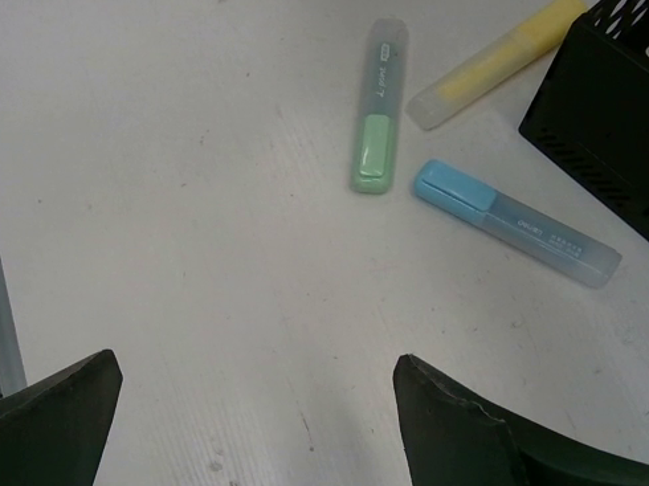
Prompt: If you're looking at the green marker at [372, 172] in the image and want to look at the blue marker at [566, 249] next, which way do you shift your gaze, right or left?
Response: right

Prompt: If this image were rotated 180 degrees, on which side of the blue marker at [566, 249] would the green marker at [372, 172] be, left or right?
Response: right

